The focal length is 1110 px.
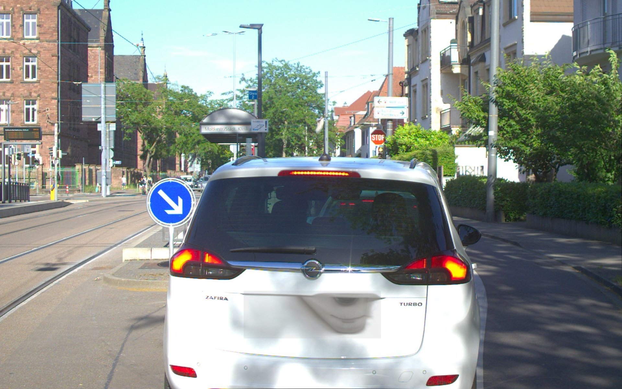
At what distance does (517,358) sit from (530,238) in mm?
17077

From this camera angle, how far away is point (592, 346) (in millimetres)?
10605

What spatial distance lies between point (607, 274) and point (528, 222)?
1650 centimetres

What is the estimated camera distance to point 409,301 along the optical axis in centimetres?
578

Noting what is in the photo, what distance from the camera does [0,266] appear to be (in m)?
18.6

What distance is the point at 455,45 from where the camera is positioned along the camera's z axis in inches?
2629

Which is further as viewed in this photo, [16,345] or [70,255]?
[70,255]

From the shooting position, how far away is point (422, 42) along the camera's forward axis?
74.9 m

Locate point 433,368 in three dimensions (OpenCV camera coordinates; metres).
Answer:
(0.65, 0.92, 5.81)

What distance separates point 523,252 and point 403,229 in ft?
57.2

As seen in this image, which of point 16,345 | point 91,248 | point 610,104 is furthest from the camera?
point 610,104

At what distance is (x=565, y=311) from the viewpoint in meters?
13.2

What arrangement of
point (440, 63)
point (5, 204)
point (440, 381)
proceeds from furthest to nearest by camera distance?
1. point (440, 63)
2. point (5, 204)
3. point (440, 381)

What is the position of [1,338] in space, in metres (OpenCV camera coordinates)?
(-2.87, 1.37, 10.37)

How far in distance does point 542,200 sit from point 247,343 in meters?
25.4

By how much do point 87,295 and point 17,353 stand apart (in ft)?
15.2

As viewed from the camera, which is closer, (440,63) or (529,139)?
(529,139)

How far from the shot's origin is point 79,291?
1437 cm

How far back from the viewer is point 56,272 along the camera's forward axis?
56.7ft

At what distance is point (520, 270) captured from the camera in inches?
735

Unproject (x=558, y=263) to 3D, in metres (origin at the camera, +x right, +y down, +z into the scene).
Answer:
(4.55, 1.32, 20.26)

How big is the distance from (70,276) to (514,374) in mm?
9392

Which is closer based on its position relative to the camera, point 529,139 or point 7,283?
point 7,283
